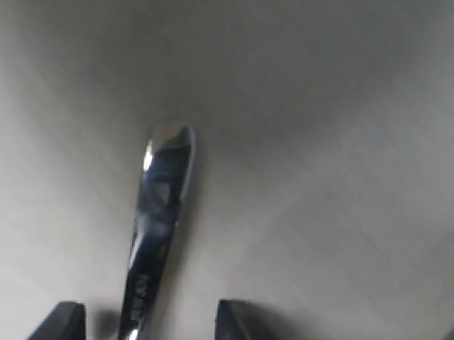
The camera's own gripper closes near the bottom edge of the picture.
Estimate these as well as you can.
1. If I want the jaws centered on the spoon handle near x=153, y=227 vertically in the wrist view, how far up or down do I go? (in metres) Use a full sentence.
According to the wrist camera, the spoon handle near x=153, y=227 sits relative to the claw's center line at 0.026 metres up.
